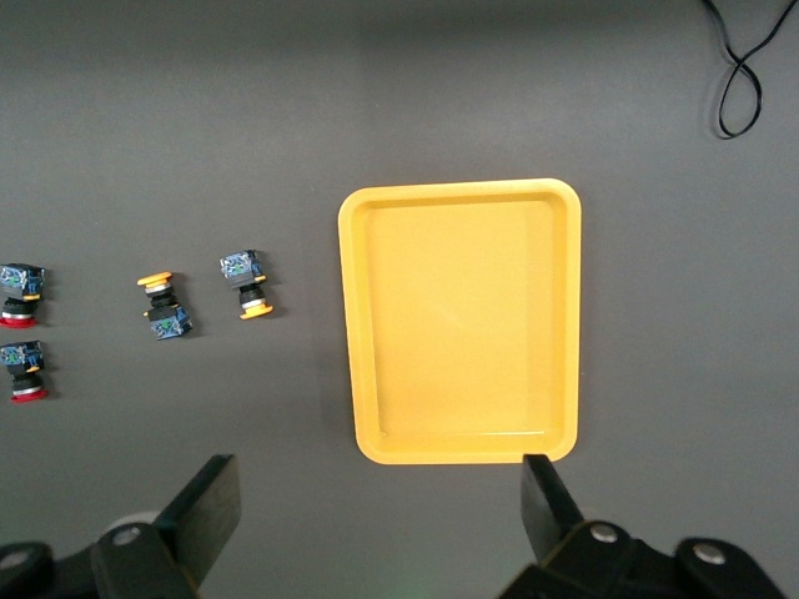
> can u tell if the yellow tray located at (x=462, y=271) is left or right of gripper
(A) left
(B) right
(B)
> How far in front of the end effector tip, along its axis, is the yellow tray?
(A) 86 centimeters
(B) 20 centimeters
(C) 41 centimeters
(C)
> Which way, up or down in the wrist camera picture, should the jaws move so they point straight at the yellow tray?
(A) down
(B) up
(B)
